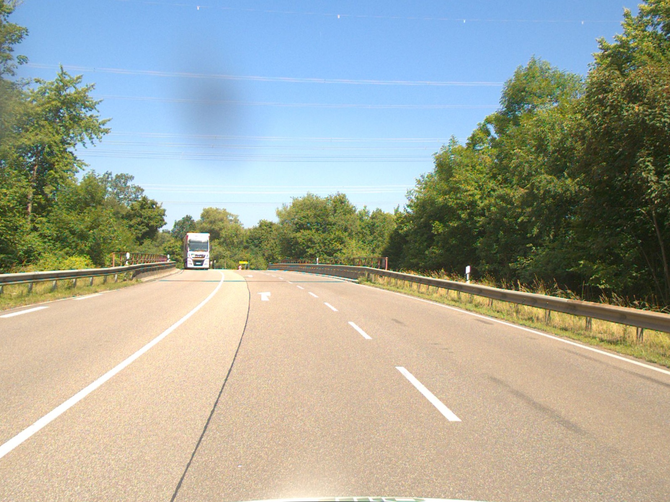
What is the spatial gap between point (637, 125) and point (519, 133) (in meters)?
15.8

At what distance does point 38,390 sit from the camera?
7273 millimetres

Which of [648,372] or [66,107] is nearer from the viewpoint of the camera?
[648,372]

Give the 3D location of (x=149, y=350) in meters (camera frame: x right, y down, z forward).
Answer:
(-2.84, 1.45, 10.37)

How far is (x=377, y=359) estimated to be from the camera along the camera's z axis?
973 cm

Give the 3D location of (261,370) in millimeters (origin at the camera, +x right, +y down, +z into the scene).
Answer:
(-962, 1488, 8852)

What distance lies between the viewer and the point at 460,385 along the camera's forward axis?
794cm

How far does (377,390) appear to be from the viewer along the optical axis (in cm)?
756

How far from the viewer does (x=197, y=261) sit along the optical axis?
252ft

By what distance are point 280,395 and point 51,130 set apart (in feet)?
129

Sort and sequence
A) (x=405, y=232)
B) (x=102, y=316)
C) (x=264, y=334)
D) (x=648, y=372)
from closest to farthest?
1. (x=648, y=372)
2. (x=264, y=334)
3. (x=102, y=316)
4. (x=405, y=232)

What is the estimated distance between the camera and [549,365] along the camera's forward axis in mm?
9348

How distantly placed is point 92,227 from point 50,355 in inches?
1194

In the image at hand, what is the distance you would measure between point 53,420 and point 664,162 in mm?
16782

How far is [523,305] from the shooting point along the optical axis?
17810 mm

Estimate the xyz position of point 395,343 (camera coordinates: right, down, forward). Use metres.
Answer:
(1.04, 1.50, 11.56)

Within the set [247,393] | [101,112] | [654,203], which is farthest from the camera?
[101,112]

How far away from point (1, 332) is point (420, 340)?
749cm

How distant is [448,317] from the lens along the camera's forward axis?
53.6 ft

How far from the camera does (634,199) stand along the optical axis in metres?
19.6

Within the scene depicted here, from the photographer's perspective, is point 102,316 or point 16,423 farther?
point 102,316

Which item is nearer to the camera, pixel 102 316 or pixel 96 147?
pixel 102 316

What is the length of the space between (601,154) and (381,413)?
52.4 feet
